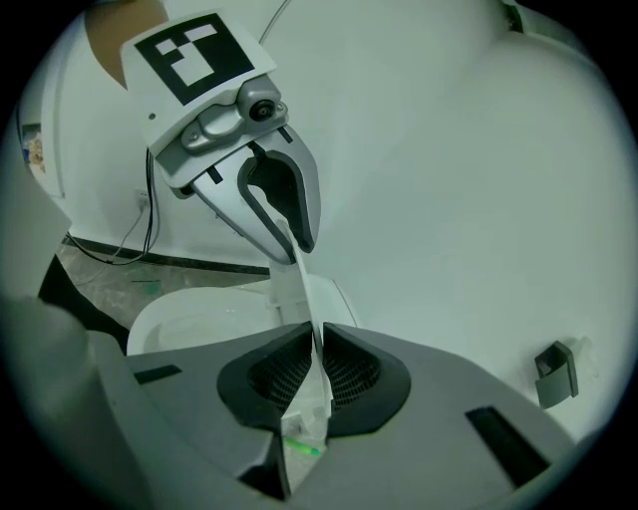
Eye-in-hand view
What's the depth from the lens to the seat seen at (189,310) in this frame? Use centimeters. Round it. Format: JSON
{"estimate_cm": 34}

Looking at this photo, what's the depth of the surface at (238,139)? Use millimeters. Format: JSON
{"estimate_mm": 87}

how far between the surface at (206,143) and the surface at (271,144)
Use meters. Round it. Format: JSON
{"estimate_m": 0.05}

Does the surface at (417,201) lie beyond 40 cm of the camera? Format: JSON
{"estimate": true}

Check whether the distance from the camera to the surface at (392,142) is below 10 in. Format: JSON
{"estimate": false}

